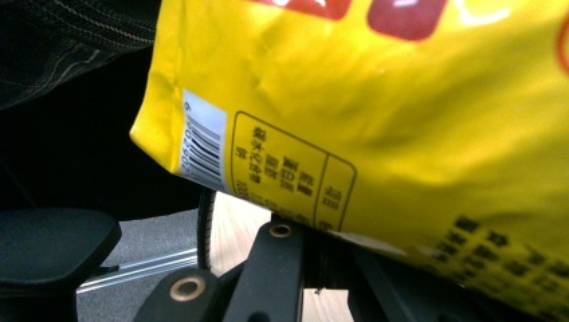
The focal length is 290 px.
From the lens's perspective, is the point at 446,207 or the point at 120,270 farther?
the point at 120,270

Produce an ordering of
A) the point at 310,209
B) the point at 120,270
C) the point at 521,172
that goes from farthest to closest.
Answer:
the point at 120,270, the point at 310,209, the point at 521,172

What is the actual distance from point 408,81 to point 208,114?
43mm

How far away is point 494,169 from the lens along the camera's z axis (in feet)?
0.15

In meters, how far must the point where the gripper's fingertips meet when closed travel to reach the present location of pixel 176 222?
1.35

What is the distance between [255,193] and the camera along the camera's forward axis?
73 millimetres

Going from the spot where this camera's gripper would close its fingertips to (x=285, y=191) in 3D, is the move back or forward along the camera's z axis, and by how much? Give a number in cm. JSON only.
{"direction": "back", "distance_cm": 4.4}

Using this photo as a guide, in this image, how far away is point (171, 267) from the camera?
1.11m

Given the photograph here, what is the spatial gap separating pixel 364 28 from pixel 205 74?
0.115 ft

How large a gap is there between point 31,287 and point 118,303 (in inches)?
37.19

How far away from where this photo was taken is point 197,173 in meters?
0.08

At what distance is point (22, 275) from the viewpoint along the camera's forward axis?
22.2 cm

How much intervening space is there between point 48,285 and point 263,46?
0.27 m

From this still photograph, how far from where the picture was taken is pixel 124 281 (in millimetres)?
1073

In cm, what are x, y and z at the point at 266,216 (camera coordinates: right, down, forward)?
(-2.0, 6.2, 32.6)

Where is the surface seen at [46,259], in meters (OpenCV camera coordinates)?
(-0.194, 0.080, 0.236)

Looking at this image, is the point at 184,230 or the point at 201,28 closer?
the point at 201,28

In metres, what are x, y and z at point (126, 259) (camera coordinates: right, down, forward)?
(-0.632, 0.397, 1.165)

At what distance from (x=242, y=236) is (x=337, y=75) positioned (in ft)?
0.89

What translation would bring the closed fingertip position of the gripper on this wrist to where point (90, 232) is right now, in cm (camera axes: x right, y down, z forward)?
(-18.5, 5.9, 15.2)

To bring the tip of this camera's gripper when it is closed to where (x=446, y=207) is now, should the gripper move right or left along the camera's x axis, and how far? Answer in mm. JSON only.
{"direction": "right", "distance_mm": 19}

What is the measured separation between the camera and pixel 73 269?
23.3cm

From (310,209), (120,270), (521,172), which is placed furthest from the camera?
(120,270)

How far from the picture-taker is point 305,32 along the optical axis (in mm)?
55

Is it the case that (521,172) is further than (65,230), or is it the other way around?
(65,230)

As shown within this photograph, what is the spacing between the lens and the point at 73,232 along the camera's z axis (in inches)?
10.29
